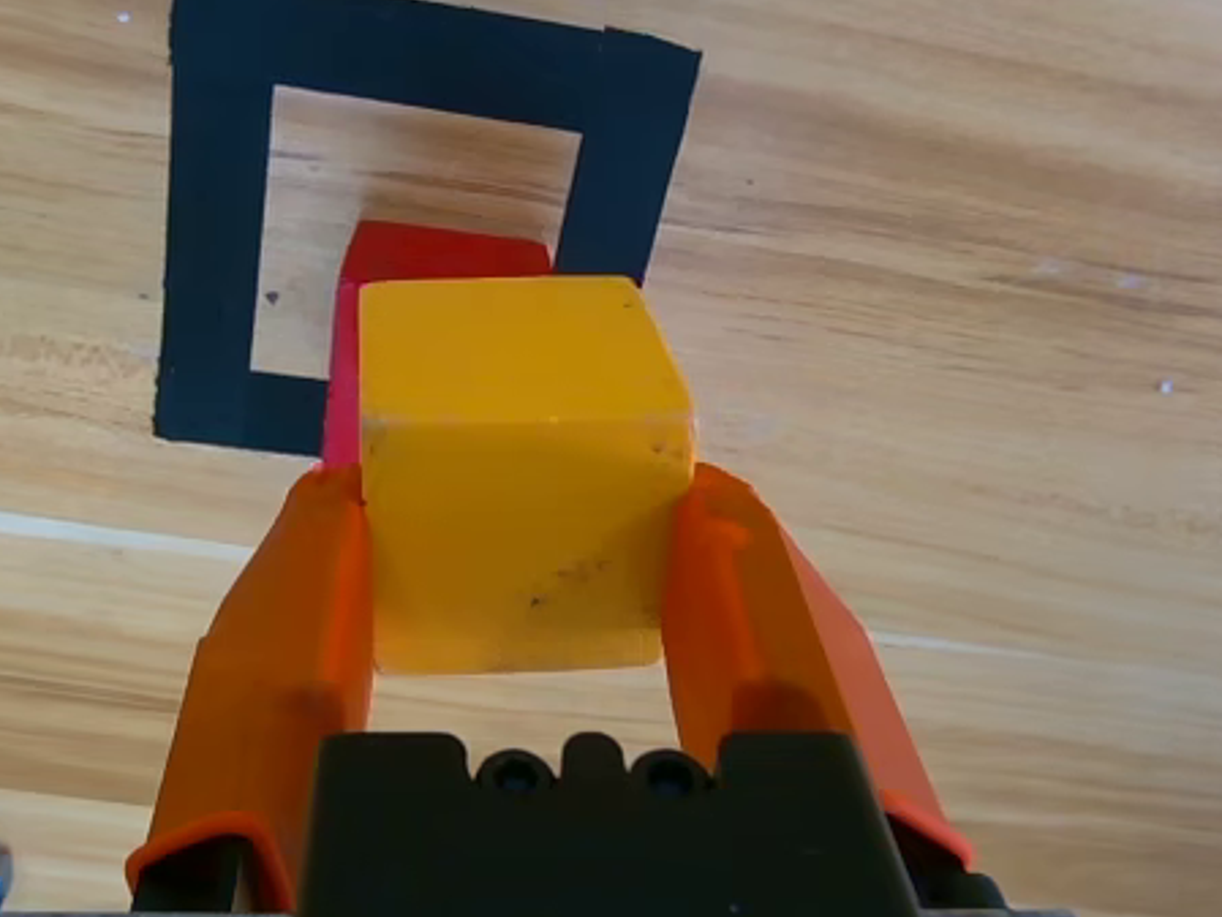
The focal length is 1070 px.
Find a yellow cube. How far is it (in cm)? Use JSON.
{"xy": [529, 412], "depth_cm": 12.8}
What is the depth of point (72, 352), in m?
0.24
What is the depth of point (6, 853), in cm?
30.7
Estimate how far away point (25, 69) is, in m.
0.21
